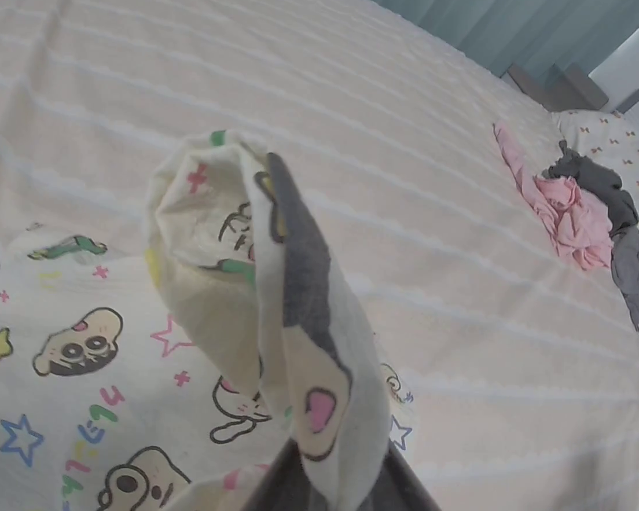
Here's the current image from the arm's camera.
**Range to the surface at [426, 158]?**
411 millimeters.

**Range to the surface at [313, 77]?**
406 millimeters.

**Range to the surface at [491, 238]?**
377 millimeters.

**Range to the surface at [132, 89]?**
274 millimeters.

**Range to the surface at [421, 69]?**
601 millimeters.

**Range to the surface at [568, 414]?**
285 millimeters.

